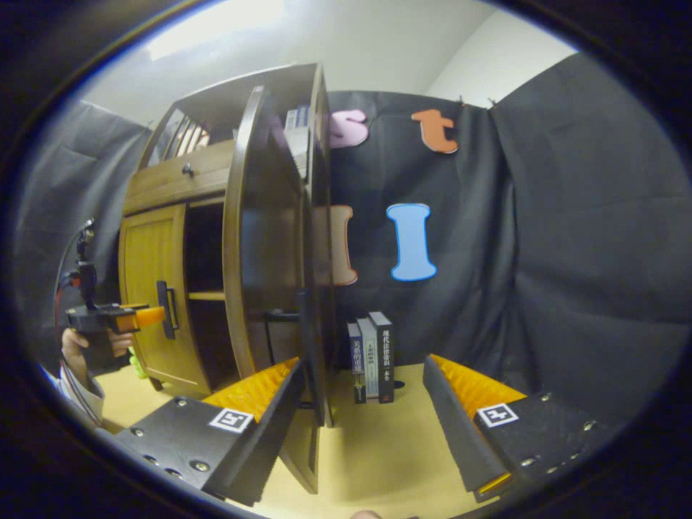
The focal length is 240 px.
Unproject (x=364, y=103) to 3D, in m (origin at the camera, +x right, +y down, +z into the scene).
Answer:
(0.062, -0.751, 0.770)

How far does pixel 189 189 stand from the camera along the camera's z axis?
0.395m

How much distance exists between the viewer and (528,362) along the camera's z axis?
598 millimetres

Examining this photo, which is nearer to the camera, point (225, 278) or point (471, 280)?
point (225, 278)

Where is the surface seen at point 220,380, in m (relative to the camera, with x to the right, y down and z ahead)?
(-0.331, 0.348, 0.454)

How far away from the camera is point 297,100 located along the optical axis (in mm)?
630

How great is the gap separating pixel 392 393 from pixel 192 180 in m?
0.759

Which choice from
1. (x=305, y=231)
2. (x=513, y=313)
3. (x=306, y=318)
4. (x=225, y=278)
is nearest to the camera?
(x=225, y=278)

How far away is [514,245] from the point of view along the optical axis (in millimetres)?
696

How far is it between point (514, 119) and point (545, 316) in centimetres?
90.3

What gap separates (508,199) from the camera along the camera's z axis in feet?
2.304

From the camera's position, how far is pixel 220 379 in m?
0.460

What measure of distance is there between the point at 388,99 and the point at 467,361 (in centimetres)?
127.7

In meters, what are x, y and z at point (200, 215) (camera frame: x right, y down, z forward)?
(-0.346, -0.120, 0.463)

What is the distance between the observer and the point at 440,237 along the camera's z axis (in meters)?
0.757

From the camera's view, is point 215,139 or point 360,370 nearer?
point 360,370

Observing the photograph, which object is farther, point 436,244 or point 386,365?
point 436,244

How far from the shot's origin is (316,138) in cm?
45.2

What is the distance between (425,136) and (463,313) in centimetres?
78.0

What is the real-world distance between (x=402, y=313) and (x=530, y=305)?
479 millimetres

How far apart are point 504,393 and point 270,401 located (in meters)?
0.116

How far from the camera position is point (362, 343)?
513 mm

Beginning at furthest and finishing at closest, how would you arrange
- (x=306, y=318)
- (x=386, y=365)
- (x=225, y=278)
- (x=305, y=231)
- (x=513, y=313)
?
(x=513, y=313) → (x=386, y=365) → (x=305, y=231) → (x=306, y=318) → (x=225, y=278)
